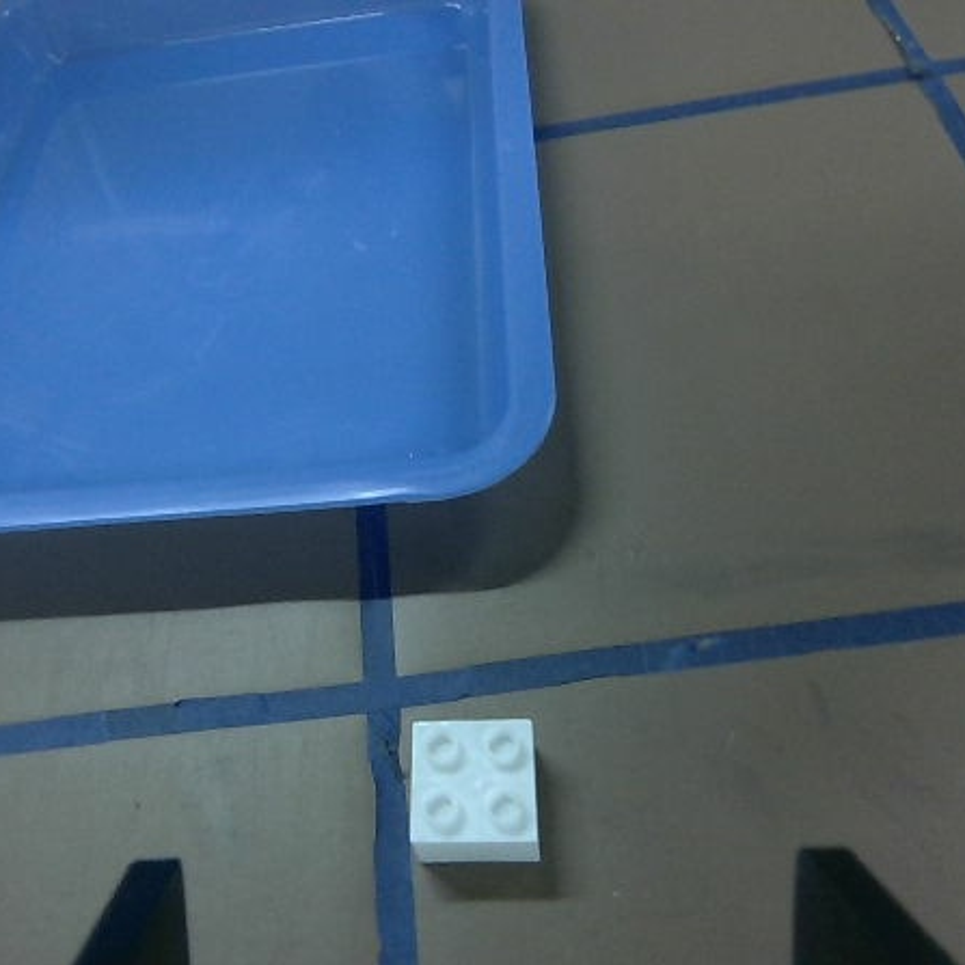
Lateral shift needed to align the end effector with the tray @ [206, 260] (centimeters)? Leave out the unit. Count right as positive.
=> -9.6
Teleop check — nudging the hand 13 centimetres forward, would it still be short of the tray?
=> yes
